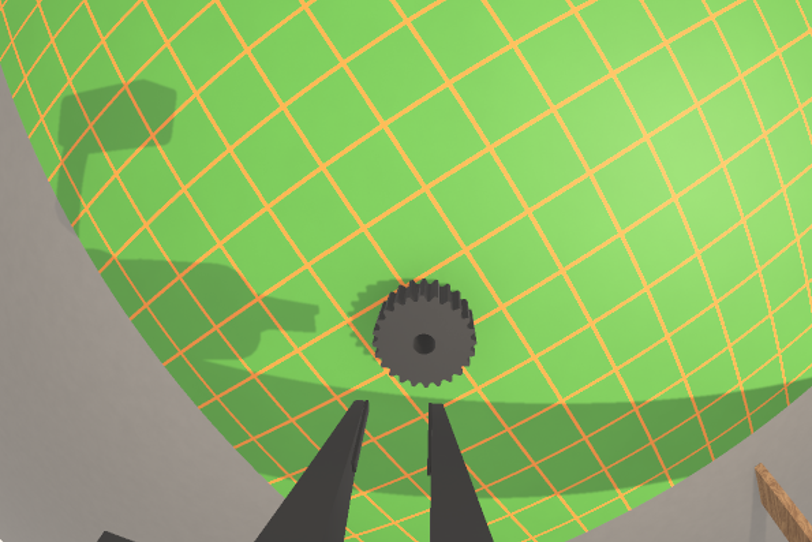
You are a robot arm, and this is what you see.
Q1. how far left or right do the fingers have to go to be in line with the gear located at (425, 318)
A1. Right: 7 mm.

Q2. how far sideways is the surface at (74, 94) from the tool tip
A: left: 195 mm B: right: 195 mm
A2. A

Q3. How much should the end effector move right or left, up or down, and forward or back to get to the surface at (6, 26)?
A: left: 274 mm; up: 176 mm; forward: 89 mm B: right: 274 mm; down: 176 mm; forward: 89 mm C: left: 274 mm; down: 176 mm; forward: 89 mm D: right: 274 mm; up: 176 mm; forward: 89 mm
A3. A

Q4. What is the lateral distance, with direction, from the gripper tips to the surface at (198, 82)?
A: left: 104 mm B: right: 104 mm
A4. A

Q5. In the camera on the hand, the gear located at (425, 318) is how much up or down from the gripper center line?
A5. Up: 2 mm.

